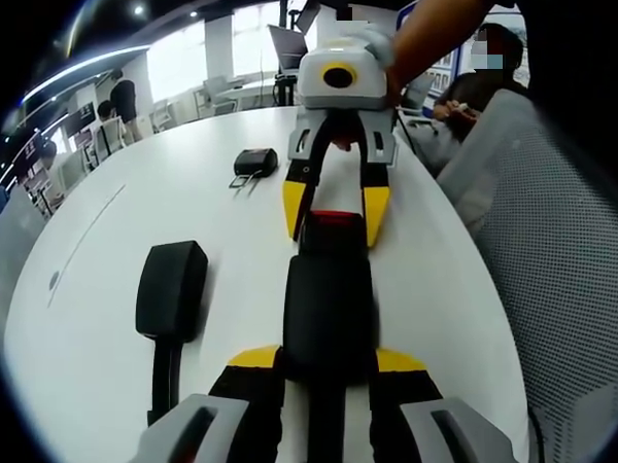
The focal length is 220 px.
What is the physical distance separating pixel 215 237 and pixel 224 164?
0.551 ft

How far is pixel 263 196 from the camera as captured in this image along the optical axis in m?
0.24

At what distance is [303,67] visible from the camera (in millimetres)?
142

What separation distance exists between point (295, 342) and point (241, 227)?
13.1 cm

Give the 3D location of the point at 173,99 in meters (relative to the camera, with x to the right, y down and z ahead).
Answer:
(-2.935, -2.870, 3.363)

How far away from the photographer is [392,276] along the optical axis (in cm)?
15.5

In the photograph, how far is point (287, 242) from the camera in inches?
7.27

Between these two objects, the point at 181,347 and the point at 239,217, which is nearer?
the point at 181,347

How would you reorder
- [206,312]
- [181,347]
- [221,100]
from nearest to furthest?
[181,347], [206,312], [221,100]

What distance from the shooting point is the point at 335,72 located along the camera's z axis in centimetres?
14.0

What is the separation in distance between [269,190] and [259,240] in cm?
7.8

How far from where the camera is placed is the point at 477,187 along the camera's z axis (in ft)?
0.70

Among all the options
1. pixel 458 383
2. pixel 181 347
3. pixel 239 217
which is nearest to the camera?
pixel 458 383

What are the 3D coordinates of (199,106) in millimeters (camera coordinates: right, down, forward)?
(-2294, -2608, 3556)

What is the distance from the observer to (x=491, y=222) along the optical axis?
181 mm

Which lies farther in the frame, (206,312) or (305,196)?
(305,196)

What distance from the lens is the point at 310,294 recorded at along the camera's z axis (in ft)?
0.37

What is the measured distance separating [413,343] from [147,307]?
0.18 metres

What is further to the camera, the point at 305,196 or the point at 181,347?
the point at 305,196

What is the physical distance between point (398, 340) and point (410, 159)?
0.28 m

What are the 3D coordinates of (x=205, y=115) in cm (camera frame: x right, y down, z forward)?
(-216.8, -242.0, 369.7)

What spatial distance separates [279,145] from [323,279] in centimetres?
29.4

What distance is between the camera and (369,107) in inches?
6.88
